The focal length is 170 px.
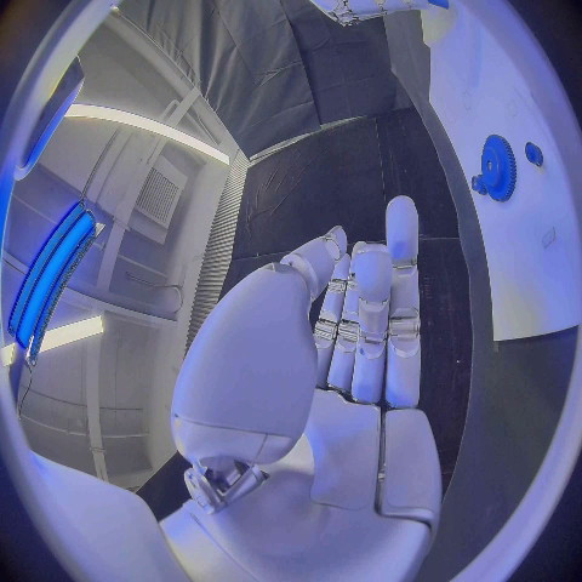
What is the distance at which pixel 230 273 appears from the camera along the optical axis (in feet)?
3.757

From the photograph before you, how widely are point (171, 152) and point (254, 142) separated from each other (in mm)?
1248

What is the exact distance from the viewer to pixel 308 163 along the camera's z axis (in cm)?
100.9

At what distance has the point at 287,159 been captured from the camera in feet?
3.668

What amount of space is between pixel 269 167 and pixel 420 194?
109.2cm

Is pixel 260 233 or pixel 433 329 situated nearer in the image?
pixel 433 329

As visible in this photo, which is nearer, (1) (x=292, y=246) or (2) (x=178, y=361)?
(1) (x=292, y=246)

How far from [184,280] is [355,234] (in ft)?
5.260

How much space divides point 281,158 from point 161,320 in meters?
1.674

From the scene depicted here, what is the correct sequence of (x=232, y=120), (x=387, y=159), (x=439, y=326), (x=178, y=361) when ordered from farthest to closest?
(x=178, y=361) → (x=232, y=120) → (x=387, y=159) → (x=439, y=326)

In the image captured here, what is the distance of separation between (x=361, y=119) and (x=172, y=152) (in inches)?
83.86

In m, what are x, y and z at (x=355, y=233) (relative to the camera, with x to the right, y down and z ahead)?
(0.305, -0.232, 0.768)

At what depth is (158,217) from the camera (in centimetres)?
140.4

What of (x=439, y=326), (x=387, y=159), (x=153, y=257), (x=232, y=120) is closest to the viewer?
(x=439, y=326)

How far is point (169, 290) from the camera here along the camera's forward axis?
1525mm

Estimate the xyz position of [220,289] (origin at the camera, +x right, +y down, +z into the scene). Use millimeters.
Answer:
(-561, -15, 1170)

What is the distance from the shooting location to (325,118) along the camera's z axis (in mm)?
977

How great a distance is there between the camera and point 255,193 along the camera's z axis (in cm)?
121.1

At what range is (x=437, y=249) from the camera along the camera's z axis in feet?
1.916

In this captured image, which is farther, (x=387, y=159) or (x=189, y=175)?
(x=189, y=175)

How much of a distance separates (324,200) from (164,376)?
6.286ft

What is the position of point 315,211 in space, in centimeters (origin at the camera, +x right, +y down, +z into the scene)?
(12.3, -36.8, 90.0)

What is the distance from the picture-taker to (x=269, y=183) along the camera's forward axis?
115.1 centimetres
